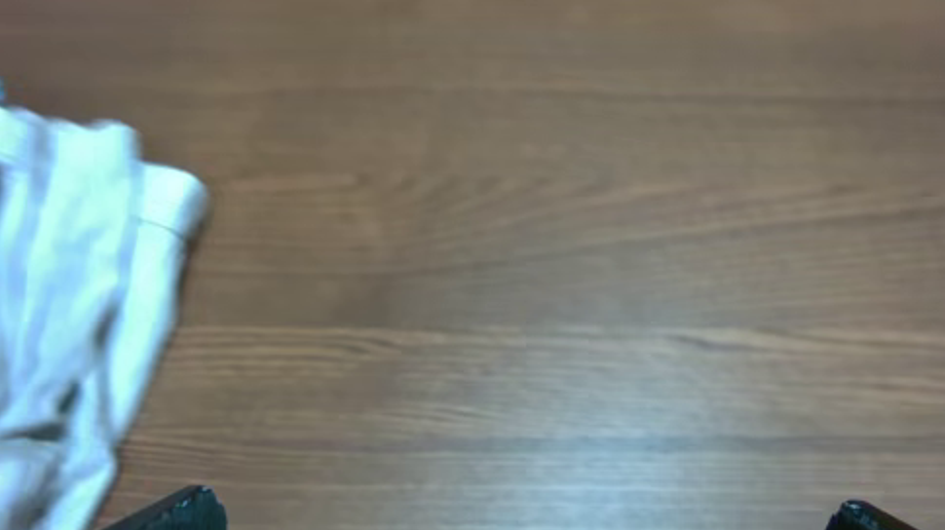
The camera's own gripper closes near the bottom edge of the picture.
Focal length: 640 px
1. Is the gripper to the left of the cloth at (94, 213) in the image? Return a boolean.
False
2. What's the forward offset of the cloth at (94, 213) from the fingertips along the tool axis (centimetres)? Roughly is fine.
Roughly 27 cm.
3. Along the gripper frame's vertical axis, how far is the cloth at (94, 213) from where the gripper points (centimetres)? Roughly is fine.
4 cm down.
